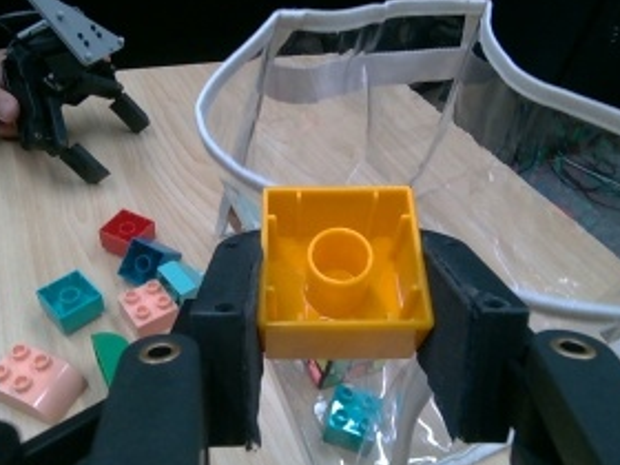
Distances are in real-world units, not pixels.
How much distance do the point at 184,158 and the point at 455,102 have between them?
26.9cm

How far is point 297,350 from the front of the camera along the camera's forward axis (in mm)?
92

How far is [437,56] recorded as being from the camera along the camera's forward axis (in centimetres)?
37.1

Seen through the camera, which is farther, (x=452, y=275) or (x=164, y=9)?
(x=164, y=9)

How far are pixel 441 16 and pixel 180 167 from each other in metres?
0.279

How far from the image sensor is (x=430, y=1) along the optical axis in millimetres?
336

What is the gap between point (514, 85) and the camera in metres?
0.275

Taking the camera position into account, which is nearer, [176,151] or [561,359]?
[561,359]

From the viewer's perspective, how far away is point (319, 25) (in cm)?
26.8

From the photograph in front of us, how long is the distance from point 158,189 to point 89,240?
87mm

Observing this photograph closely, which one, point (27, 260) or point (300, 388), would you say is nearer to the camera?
point (300, 388)

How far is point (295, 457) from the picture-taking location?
296 mm

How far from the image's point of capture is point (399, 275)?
100mm

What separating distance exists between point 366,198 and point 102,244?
33.4 centimetres

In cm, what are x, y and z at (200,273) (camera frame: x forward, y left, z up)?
(37.5, 8.6, -3.2)

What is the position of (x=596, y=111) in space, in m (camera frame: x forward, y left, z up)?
(0.246, -0.145, 0.061)

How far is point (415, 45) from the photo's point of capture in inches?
14.09
